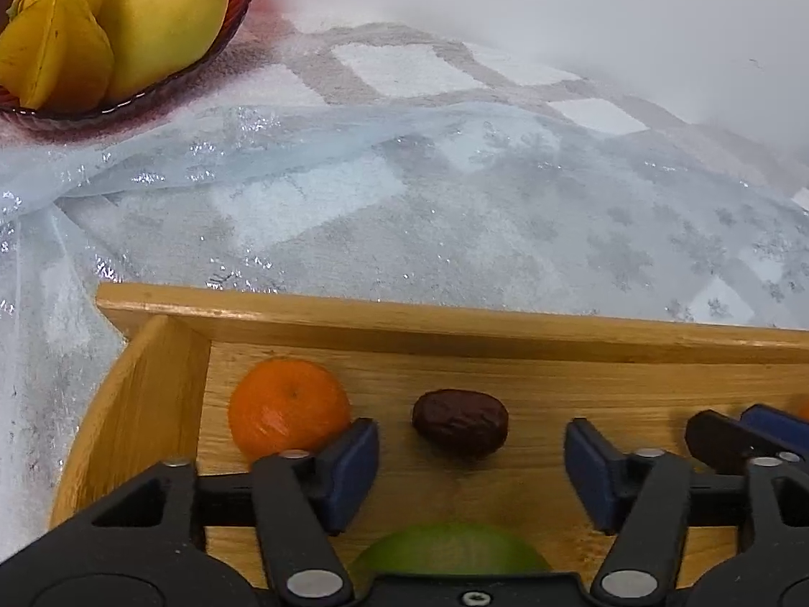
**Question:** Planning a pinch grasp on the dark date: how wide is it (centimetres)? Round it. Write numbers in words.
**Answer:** three centimetres

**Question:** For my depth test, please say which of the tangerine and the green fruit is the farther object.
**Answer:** the tangerine

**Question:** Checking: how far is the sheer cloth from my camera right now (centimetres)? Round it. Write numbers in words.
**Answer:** twenty-eight centimetres

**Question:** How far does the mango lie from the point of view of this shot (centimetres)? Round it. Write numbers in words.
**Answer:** twenty-two centimetres

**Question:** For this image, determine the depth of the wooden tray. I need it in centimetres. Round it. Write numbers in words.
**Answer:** twenty centimetres

